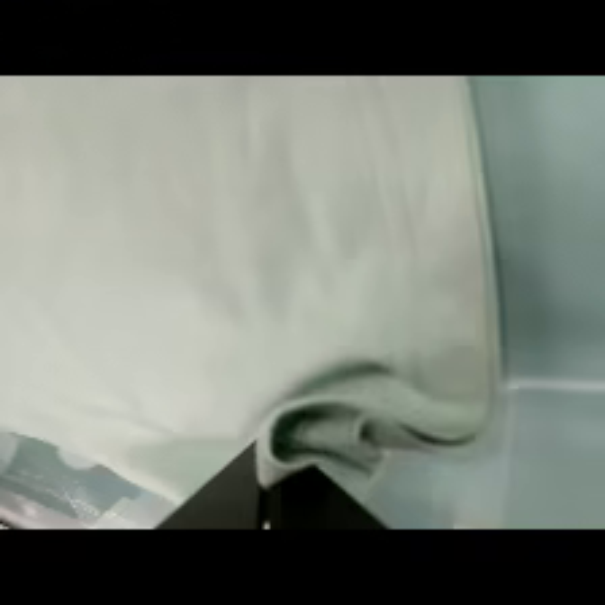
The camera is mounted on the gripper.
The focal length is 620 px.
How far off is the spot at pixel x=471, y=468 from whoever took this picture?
17.4 cm
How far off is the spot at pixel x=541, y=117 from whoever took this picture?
11.4 cm
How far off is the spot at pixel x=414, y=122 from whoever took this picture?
13.0 cm
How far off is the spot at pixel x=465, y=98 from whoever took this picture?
12.0 cm
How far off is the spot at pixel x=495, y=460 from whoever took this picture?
16.7 cm
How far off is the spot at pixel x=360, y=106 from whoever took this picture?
13.6 cm
